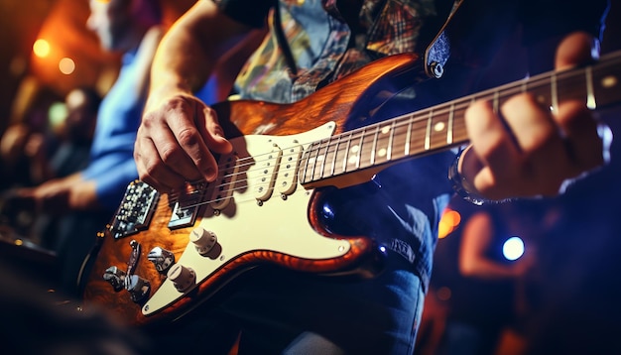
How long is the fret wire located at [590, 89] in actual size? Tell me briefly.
The estimate for the length of the fret wire located at [590, 89] is 4.5 cm.
